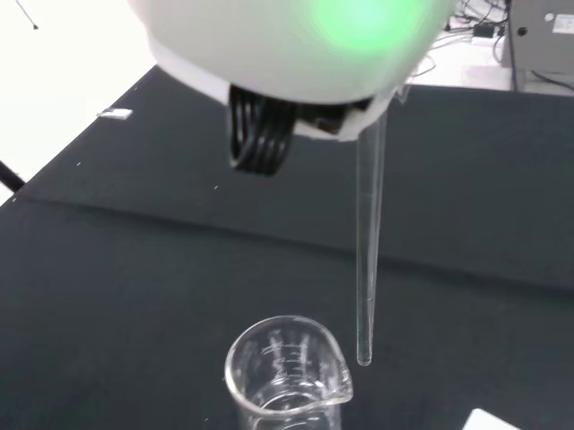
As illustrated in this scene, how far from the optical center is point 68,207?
0.61 meters

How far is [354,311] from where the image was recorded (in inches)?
18.56

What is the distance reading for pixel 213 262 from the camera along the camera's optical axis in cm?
52.6

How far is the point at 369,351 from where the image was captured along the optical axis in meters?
0.43

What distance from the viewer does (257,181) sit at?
2.025 ft

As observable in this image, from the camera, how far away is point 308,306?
47.8cm

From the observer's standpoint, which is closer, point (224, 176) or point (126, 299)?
point (126, 299)

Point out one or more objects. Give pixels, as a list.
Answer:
- rod [369, 241]

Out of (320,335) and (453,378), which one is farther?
(453,378)

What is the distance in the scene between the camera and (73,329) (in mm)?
480

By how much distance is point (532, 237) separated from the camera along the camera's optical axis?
1.710 ft

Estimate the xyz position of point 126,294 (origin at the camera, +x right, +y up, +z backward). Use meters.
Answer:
(-0.150, -0.072, -0.506)

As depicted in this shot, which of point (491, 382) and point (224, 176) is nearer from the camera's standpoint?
point (491, 382)

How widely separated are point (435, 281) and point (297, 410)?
236 millimetres

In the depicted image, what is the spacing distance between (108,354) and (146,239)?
0.445 ft

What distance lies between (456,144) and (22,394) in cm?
50.7

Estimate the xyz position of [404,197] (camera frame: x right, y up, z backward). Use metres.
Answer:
(0.121, 0.020, -0.579)

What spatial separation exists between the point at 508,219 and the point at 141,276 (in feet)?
1.18
